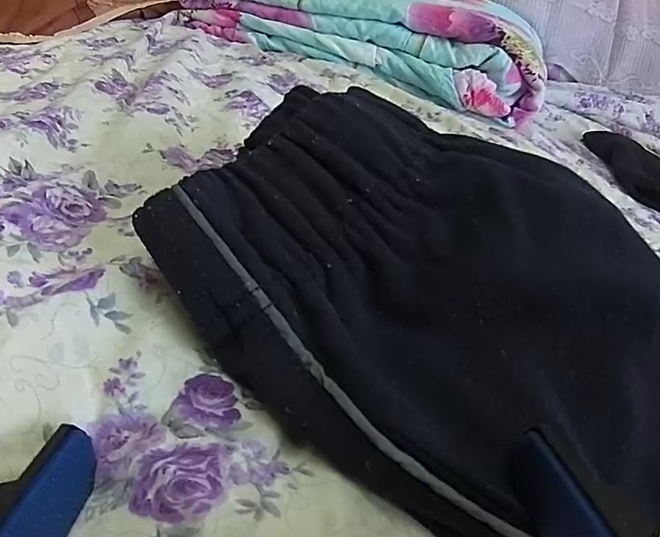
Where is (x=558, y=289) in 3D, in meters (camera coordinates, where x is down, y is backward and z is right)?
(0.005, -0.136, 0.066)

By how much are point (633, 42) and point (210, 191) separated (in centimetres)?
93.1

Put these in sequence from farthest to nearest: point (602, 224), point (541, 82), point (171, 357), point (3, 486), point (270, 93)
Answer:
point (541, 82)
point (270, 93)
point (602, 224)
point (171, 357)
point (3, 486)

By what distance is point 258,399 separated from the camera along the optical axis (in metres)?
0.120

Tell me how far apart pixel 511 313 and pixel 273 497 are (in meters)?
0.077

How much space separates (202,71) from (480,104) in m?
0.279

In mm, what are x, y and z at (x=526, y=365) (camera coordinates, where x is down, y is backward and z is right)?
(24, -121, 50)

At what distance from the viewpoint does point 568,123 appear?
27.36 inches

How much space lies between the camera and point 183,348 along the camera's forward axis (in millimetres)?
128

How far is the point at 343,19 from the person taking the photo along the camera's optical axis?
52.1cm

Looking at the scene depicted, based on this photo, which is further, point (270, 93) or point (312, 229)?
point (270, 93)

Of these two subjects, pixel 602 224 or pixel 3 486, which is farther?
pixel 602 224

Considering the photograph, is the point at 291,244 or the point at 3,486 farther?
the point at 291,244

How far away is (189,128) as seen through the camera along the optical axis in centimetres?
27.2

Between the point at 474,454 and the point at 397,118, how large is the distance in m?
0.123

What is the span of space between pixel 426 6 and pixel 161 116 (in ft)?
1.216

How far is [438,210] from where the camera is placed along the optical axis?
0.496ft

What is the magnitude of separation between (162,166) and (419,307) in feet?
0.481

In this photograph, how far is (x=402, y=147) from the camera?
0.164 metres

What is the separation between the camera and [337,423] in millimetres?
108

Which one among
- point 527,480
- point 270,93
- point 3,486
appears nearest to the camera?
point 3,486

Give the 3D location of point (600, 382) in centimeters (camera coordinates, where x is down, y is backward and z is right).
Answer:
(3.0, -12.1, 7.3)

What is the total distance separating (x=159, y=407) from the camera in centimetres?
11.1
